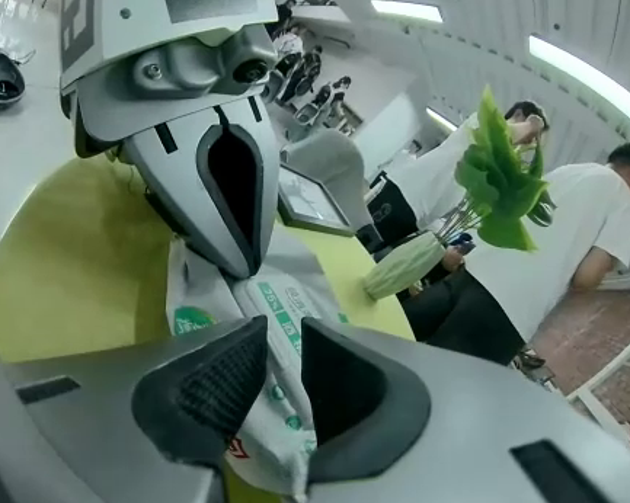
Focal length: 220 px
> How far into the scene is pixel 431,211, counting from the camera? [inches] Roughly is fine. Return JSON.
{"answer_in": 38}
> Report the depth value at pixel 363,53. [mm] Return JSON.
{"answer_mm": 3978}
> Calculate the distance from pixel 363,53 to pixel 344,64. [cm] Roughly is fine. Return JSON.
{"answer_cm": 56}
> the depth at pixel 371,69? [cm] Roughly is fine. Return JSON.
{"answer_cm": 396}
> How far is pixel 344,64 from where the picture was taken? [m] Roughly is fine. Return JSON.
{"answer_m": 4.25}
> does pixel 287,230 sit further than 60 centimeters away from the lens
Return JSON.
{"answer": false}
